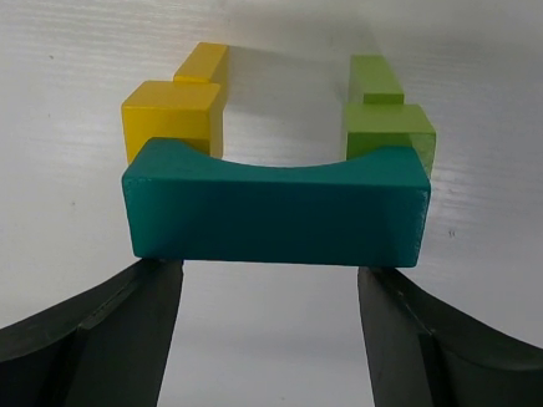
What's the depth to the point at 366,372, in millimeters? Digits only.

288

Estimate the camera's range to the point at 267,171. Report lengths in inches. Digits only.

4.9

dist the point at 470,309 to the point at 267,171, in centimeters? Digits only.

18.4

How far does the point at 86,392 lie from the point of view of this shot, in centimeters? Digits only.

8.3

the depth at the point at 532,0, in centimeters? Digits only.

18.2

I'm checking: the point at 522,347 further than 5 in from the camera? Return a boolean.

false

